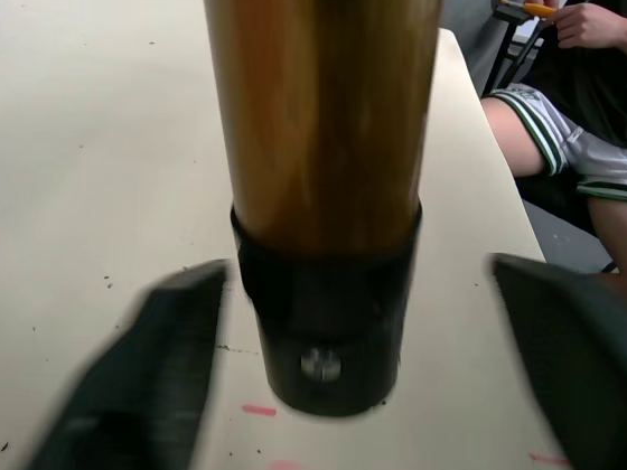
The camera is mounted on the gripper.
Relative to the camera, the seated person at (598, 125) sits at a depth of 31.3 in.
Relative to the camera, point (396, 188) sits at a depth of 2.7 in.
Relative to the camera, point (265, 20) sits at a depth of 2.1 in.
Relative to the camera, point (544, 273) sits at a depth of 3.2 in.
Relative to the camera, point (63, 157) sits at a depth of 8.5 in.
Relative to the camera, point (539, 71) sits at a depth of 33.8 in.
